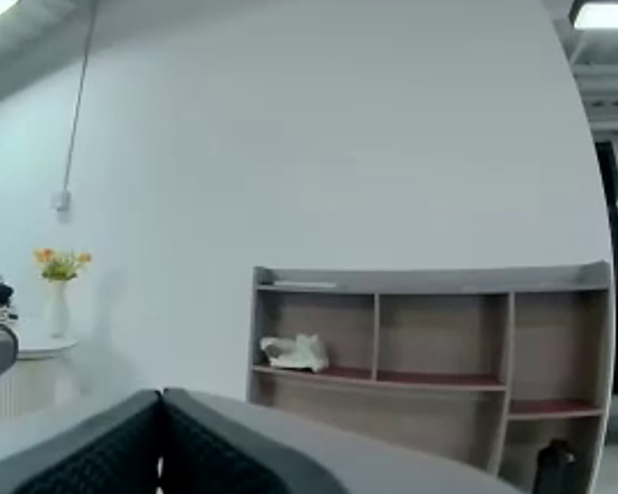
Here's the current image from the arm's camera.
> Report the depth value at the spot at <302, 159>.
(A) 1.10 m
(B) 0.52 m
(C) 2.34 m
A
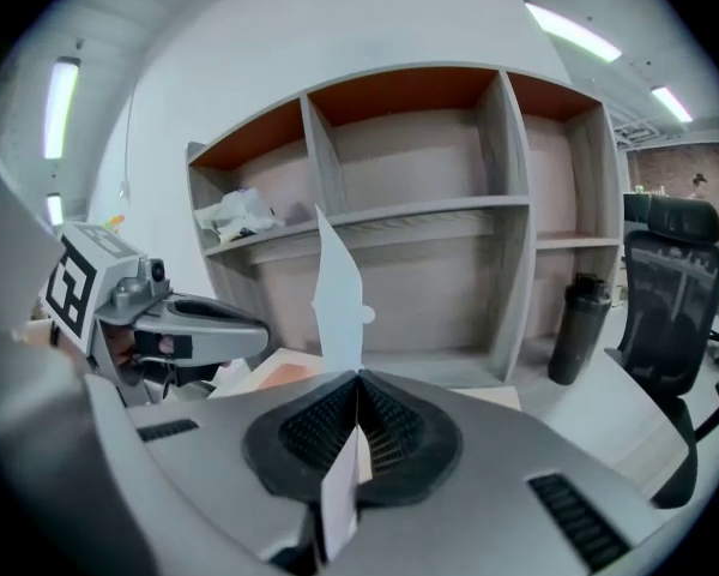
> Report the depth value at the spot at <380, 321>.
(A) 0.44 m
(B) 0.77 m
A
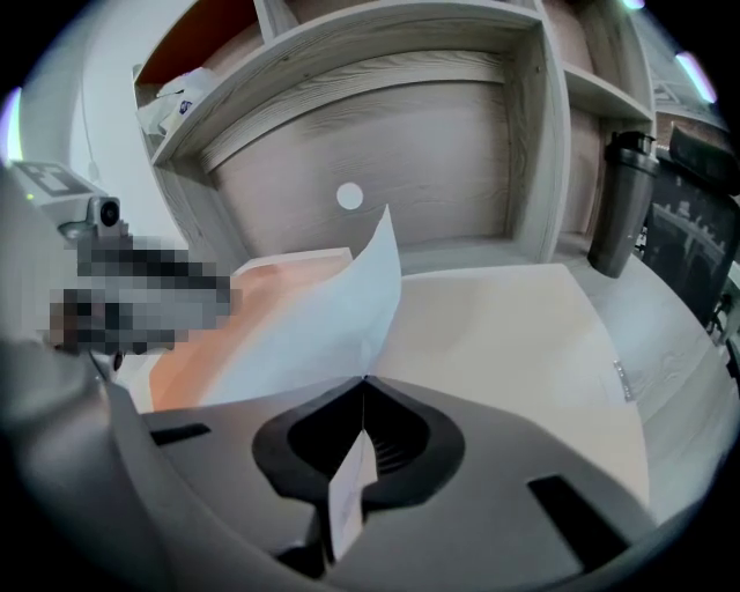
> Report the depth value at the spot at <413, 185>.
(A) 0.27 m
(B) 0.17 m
A
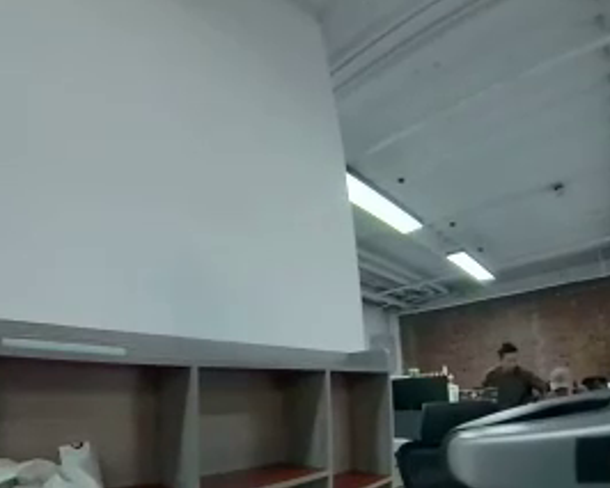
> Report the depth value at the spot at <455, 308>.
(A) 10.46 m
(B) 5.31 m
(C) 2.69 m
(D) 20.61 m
B
